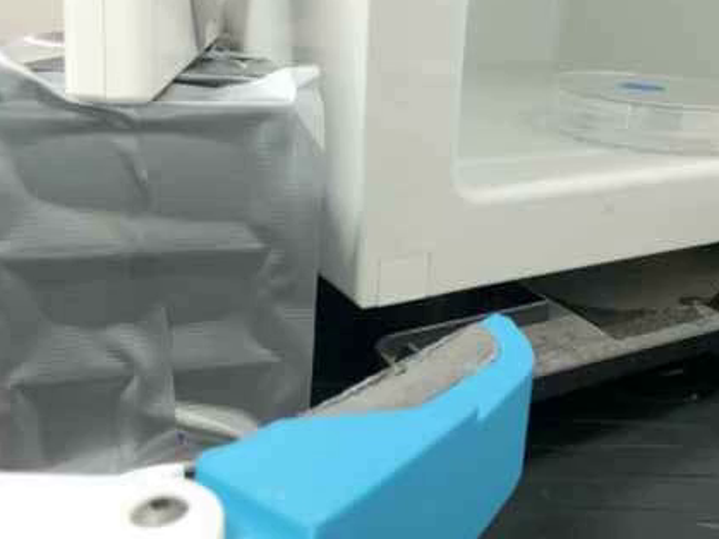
Q: Estimate how far the point at column 172, row 96 lies from the dish at column 661, row 115 in the physical scene.
[1] 52 cm
[2] 13 cm
[3] 21 cm
[4] 33 cm
A: 3
Q: Estimate how far the point at column 503, row 2 lies from the point at column 628, row 213 in the physical scene.
[1] 22 cm
[2] 31 cm
A: 2
Q: Estimate how far the point at column 215, row 369 lies from the point at column 241, row 345 in the physical scene. Round it.
A: 1 cm.
Q: Estimate how far the point at column 263, row 246 lies from the point at column 555, row 457 in the physical scene.
[1] 6 cm
[2] 39 cm
[3] 21 cm
[4] 11 cm
A: 4
Q: At what distance from the camera does the point at column 263, row 246 appear?
[1] 133 cm
[2] 38 cm
[3] 71 cm
[4] 20 cm
A: 4
Q: I'm checking: the dish at column 661, row 115 further than 10 cm from the camera?
[1] No
[2] Yes
A: 2
Q: The point at column 503, row 2 — depth?
[1] 162 cm
[2] 93 cm
[3] 31 cm
[4] 53 cm
A: 4
